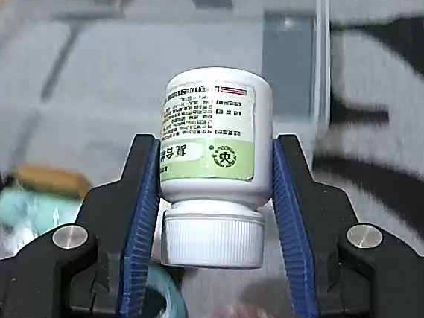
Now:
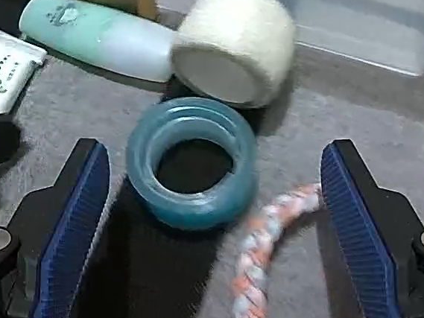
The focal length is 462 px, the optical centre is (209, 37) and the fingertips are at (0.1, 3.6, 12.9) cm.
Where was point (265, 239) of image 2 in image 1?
out of view
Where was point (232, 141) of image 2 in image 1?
[163, 287]
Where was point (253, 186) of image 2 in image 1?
out of view
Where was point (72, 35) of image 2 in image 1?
[35, 222]
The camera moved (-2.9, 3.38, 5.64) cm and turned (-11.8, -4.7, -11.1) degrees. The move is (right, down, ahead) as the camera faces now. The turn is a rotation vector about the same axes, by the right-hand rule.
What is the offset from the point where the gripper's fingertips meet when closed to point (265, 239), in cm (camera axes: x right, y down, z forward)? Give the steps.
Same point in image 1: out of view, so can't triangulate
Depth by eye ≈ 11.7 cm
Right of the camera ≈ 1.5 cm
Down from the camera ≈ 5.5 cm
From the fingertips = (right, down, depth) − fingertips = (1.5, 5.5, 11.7) − (0.1, 3.6, 12.9) = (1.4, 1.9, -1.2) cm
Would the fingertips close on that exact spot? maybe
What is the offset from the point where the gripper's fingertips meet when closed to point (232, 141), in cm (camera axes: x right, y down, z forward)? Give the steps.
Same point in image 1: (163, 287)
Lens distortion: too large to triangulate
Depth by eye ≈ 13.8 cm
Right of the camera = (x − centre x) × depth ÷ focal length = (232 − 209) × 13.8 ÷ 462 = 0.7 cm
Down from the camera = (y − centre y) × depth ÷ focal length = (141 − 37) × 13.8 ÷ 462 = 3.1 cm
From the fingertips = (right, down, depth) − fingertips = (0.7, 3.1, 13.8) − (0.1, 3.6, 12.9) = (0.6, -0.5, 0.9) cm
Would the fingertips close on that exact spot? maybe
